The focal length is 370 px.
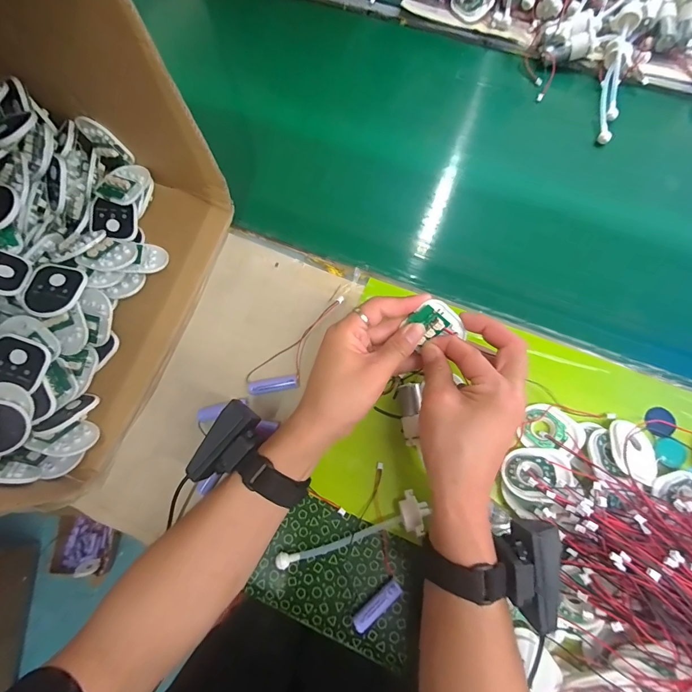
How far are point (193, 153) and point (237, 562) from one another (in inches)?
14.73

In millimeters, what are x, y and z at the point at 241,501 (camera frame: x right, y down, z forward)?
(-84, 125, 300)

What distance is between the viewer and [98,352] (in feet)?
1.322

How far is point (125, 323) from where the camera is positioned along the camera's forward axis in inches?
16.30

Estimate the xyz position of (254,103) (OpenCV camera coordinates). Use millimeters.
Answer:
(-205, -542, 836)

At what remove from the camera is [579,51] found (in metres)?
0.506

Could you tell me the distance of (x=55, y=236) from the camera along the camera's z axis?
399mm

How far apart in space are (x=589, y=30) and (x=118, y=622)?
0.827 m

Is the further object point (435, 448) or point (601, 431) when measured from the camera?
point (601, 431)

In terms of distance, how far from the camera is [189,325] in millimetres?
417

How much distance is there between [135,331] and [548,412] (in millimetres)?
441

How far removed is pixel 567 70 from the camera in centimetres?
54.2

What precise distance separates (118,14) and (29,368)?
0.977 ft

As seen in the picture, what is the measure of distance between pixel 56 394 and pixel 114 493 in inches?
4.43

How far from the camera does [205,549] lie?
0.295m

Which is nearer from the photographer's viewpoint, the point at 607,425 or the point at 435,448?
the point at 435,448

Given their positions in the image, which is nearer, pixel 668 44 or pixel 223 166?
pixel 668 44

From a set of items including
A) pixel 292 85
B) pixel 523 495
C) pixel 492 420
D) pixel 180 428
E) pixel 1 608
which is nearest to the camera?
pixel 492 420

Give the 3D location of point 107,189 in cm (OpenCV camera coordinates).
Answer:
(-25.7, -16.9, 40.4)

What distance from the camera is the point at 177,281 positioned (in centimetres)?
42.7

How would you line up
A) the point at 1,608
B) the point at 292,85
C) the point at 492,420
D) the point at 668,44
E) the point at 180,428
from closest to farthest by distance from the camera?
the point at 492,420 → the point at 180,428 → the point at 668,44 → the point at 292,85 → the point at 1,608

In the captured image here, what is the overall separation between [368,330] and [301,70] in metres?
0.778

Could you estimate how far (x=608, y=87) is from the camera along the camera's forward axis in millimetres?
495
